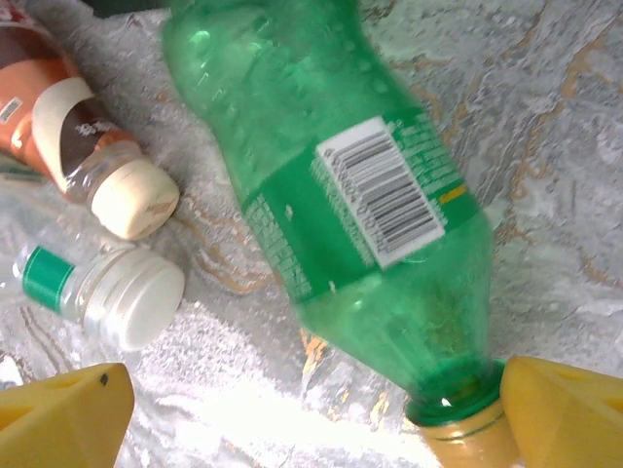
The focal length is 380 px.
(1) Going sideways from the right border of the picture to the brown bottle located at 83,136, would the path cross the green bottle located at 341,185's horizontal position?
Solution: yes
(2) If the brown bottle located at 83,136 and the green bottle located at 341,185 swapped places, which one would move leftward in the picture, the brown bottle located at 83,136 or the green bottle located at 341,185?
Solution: the green bottle
